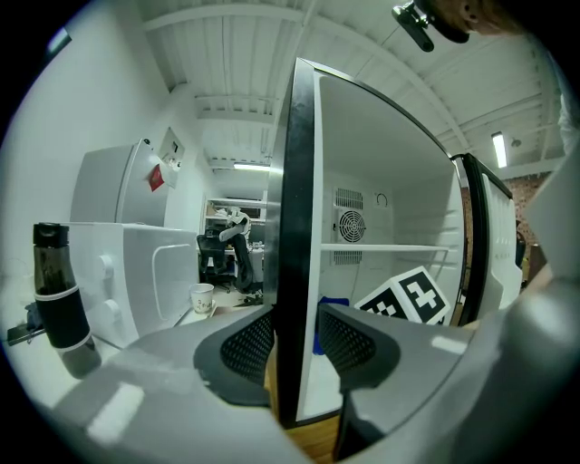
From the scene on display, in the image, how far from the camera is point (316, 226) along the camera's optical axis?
9.1cm

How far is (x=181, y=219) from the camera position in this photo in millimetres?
1776

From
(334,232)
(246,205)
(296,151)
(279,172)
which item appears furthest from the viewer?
(246,205)

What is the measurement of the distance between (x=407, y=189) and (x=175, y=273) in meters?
0.68

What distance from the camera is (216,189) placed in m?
3.43

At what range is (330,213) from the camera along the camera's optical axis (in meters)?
0.33

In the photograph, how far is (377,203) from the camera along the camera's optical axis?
36.8 cm

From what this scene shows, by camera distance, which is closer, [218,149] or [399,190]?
[399,190]

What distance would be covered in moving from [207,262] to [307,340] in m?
2.69

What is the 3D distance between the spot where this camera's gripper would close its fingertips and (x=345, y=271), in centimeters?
26.6

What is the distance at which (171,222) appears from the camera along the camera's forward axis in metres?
1.48

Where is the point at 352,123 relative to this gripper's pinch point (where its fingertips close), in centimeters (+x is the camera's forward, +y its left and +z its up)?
(5.6, -8.0, 22.5)

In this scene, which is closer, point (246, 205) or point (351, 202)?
point (351, 202)

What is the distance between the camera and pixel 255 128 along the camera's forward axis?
78.99 inches

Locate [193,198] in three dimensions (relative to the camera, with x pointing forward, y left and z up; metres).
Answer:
(2.172, 1.905, 0.687)

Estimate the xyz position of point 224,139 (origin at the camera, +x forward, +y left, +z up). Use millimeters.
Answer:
(2226, 1421, 1936)

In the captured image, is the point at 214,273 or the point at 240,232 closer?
the point at 240,232

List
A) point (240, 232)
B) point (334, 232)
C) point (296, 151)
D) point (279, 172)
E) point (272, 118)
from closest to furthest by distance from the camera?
point (296, 151)
point (279, 172)
point (334, 232)
point (240, 232)
point (272, 118)

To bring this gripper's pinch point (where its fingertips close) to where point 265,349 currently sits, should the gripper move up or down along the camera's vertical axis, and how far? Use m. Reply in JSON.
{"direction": "down", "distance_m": 0.024}

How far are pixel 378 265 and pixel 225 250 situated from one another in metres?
2.55

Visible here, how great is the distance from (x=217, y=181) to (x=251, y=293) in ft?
10.86

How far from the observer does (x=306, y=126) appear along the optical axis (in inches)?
3.54

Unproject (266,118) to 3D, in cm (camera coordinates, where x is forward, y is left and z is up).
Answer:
(176.9, 45.4, 187.9)

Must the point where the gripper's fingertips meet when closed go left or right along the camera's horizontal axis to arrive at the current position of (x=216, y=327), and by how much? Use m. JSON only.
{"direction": "left", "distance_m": 0.050}

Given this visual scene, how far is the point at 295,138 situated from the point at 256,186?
12.800 ft

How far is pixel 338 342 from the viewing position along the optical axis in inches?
2.71

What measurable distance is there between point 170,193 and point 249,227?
117.1cm
